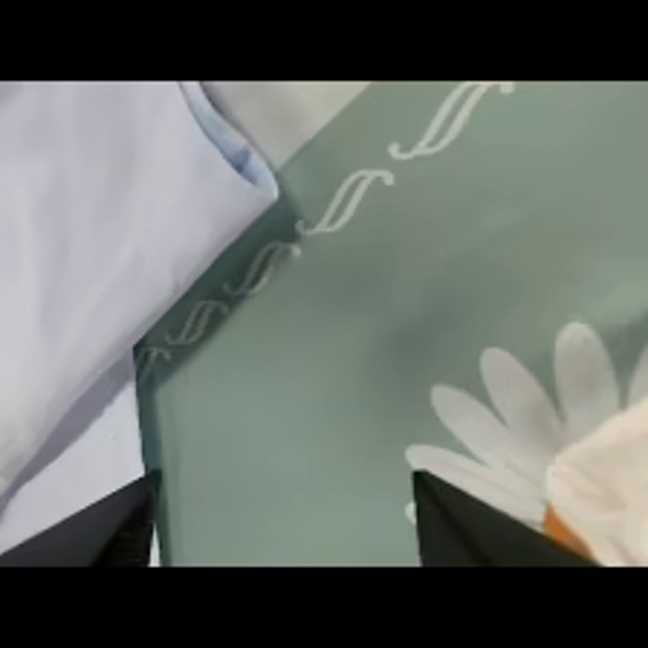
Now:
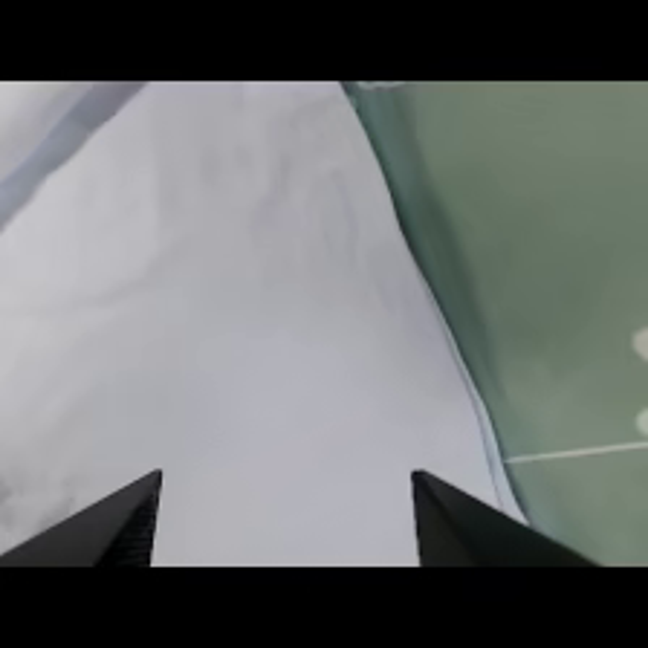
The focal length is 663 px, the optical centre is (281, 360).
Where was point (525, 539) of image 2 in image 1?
on the gripper
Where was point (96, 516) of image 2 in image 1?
on the gripper
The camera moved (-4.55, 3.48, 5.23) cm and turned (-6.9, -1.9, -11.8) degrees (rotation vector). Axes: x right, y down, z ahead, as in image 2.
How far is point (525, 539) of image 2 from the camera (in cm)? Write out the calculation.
Same point in image 1: it moves with the camera, so can't triangulate
Depth ≈ 14.4 cm
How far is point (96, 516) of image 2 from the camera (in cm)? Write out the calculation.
Same point in image 1: it moves with the camera, so can't triangulate
Depth ≈ 15.7 cm
